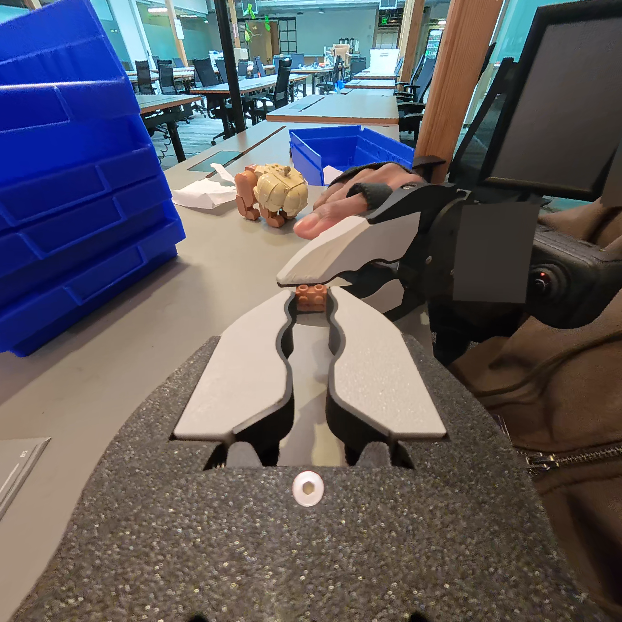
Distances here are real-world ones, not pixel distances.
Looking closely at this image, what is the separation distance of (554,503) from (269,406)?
0.20m

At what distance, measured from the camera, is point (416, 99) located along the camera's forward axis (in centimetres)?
366.0

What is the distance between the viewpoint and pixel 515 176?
634 millimetres

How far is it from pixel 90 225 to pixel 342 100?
2403mm

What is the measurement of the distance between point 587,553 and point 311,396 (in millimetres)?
174

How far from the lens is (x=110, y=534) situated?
0.155ft

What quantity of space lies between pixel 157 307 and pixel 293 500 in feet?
0.94

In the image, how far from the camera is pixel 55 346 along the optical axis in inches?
9.57

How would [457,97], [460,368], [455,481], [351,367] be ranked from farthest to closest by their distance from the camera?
[457,97]
[460,368]
[351,367]
[455,481]

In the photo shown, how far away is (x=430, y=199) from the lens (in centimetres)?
15.2

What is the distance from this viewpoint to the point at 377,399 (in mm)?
71

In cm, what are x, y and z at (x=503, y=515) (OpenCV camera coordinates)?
(3.6, 3.9, 4.9)

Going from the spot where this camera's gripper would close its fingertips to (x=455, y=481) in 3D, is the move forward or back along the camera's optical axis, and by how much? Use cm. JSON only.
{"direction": "back", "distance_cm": 9.0}

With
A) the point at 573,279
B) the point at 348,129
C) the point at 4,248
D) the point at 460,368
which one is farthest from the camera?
the point at 348,129

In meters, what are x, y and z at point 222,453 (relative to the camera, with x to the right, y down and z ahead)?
(-0.021, 0.034, 0.063)

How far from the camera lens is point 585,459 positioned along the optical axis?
15.5cm

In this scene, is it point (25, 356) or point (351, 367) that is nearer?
point (351, 367)

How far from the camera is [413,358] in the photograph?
0.08 m

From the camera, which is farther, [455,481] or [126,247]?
[126,247]

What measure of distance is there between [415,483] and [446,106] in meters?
1.71

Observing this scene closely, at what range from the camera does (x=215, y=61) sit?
13.671 feet

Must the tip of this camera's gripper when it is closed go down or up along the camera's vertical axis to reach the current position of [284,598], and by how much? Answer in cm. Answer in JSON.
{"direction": "down", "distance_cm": 5.1}

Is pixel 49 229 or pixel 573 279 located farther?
pixel 49 229

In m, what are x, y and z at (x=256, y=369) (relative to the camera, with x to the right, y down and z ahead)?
(-0.017, 0.018, 0.081)

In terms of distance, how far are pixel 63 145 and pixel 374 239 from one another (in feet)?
0.83

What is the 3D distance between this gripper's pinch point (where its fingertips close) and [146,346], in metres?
0.19

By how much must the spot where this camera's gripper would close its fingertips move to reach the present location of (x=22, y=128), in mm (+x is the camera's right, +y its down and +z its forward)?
(-196, -115, 34)
